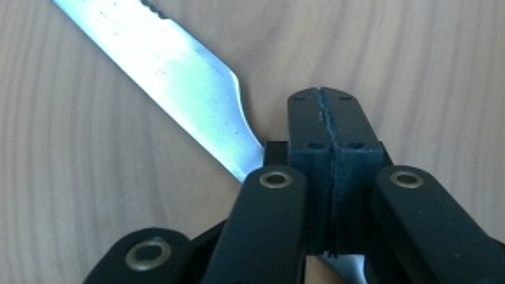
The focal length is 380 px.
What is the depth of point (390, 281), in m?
0.07
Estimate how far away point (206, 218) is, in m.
0.11
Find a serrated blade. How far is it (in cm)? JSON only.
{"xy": [176, 70], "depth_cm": 11.2}
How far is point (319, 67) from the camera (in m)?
0.11
